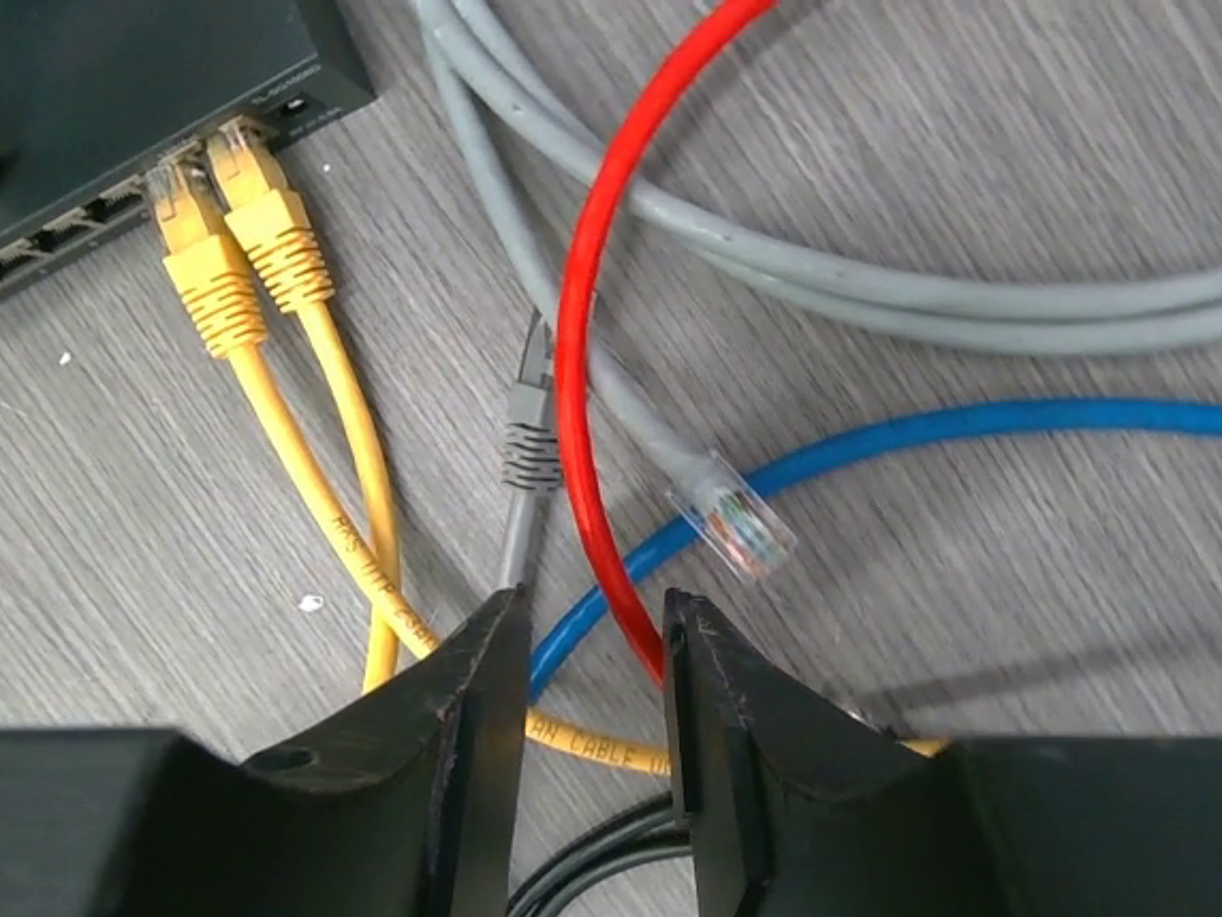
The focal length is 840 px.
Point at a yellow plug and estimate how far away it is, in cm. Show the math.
Position in the image: (210, 272)
Endpoints: (157, 169), (247, 344)
Span in pixels = √((247 - 157)² + (344 - 169)²) = 197 px
Actual span ≈ 3.8 cm
Depth = focal length × actual span / span in pixels = 840 × 3.8 / 197 = 16.2 cm
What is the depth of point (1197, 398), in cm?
15.9
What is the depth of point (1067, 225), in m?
0.16
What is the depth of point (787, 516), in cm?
17.5
